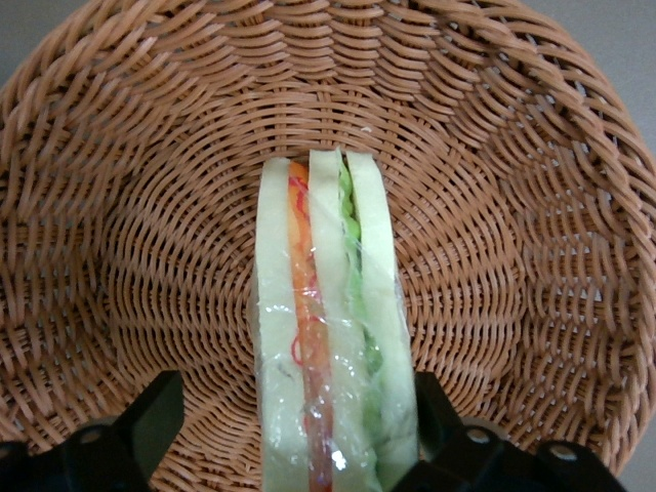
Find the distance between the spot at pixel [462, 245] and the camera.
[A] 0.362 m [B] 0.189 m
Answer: B
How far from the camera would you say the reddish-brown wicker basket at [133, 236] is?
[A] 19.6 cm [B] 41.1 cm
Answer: A
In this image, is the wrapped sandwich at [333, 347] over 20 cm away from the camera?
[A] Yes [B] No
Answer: B
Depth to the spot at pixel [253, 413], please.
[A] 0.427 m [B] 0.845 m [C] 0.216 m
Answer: C
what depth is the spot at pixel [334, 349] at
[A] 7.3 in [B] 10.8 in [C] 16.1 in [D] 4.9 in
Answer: D
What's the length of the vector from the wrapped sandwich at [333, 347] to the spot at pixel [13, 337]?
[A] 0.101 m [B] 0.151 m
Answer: B
